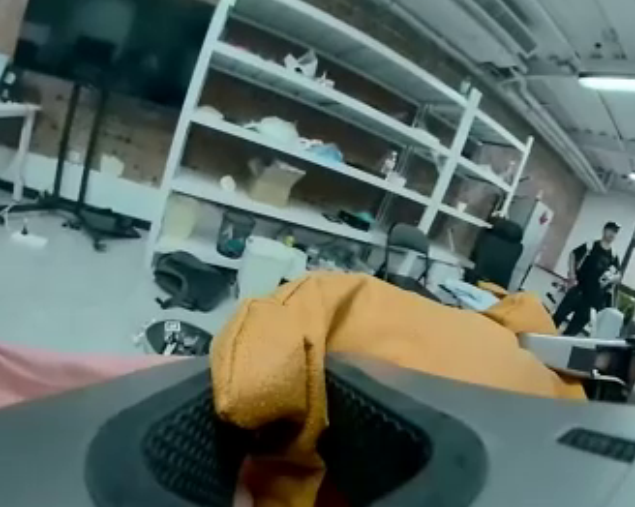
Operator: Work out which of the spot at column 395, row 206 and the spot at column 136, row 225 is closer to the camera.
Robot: The closer one is the spot at column 136, row 225.
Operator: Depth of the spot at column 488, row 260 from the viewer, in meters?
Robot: 2.56 metres, roughly.
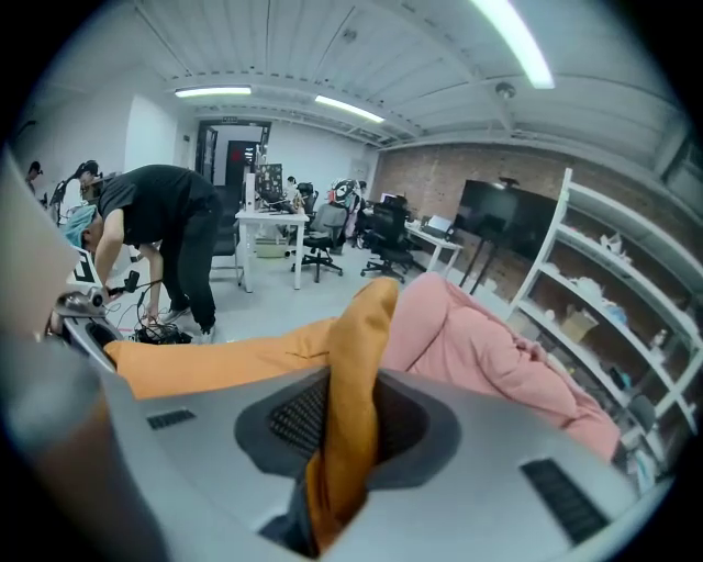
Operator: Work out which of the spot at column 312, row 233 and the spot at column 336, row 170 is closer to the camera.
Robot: The closer one is the spot at column 312, row 233.
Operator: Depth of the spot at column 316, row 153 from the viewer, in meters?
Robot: 3.64 metres, roughly.
